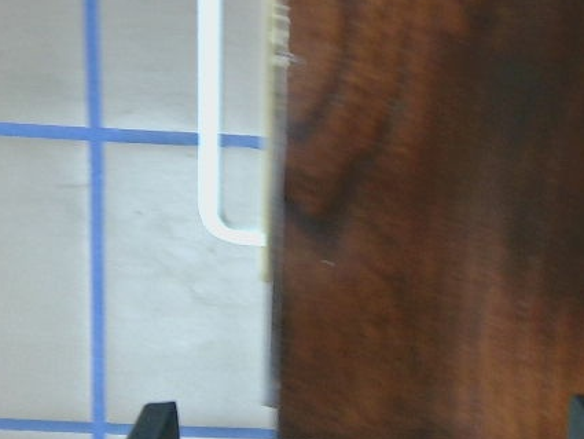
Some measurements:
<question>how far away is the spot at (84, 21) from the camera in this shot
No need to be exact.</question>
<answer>46 cm.</answer>
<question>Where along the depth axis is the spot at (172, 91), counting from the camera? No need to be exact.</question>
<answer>47 cm.</answer>
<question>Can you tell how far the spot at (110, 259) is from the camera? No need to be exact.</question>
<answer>50 cm.</answer>
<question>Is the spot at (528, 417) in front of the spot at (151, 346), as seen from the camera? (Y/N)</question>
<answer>Y.</answer>
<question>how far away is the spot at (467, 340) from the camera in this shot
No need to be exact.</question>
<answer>30 cm.</answer>
